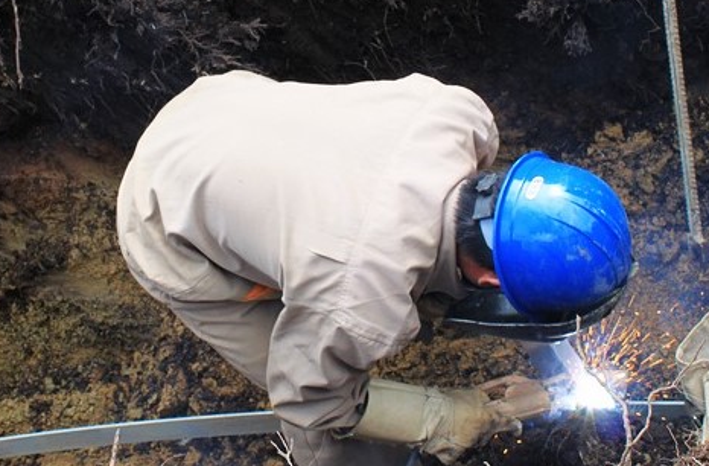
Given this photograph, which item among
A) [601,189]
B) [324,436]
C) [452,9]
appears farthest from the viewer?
[452,9]

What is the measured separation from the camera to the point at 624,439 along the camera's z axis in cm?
338

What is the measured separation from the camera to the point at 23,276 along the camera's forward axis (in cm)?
404

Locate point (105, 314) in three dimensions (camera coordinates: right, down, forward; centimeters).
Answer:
(-100, 33, 405)

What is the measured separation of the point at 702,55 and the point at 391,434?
187 cm

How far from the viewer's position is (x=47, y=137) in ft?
13.0

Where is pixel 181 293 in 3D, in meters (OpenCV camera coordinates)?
(-0.50, 0.17, 2.89)

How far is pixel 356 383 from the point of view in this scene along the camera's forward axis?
2.82 meters

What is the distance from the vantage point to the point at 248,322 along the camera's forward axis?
3045 millimetres

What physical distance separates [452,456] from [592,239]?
99cm

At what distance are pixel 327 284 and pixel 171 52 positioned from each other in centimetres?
152

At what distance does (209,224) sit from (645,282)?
1.82 meters

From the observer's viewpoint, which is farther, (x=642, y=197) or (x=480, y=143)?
(x=642, y=197)

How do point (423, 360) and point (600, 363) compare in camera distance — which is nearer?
point (600, 363)

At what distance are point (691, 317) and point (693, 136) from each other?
0.71 meters

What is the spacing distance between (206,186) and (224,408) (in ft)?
4.76

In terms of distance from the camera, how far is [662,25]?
3.61 meters

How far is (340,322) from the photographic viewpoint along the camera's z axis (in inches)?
98.7

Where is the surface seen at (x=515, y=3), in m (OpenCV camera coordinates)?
(0.59, -0.85, 3.66)

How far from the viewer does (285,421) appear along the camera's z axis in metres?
2.90

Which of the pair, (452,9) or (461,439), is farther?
(452,9)

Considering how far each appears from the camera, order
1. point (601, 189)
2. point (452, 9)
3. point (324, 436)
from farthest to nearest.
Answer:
point (452, 9) → point (324, 436) → point (601, 189)

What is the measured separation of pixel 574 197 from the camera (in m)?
2.51
